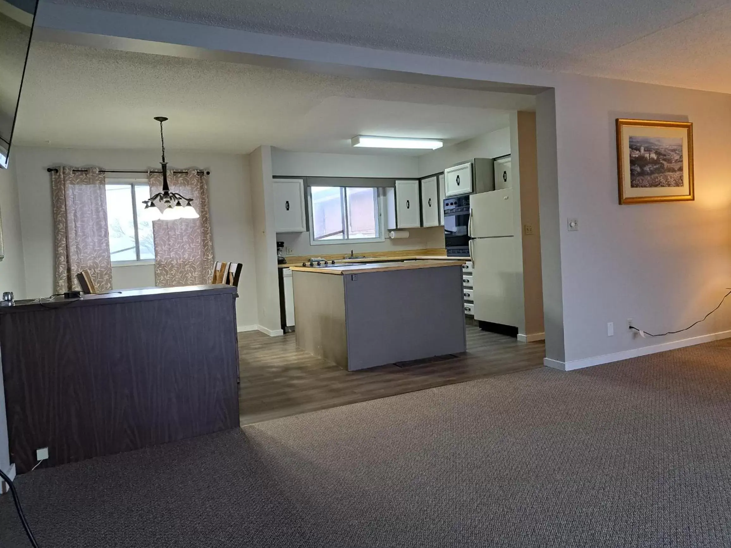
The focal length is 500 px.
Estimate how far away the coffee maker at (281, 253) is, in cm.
724.2
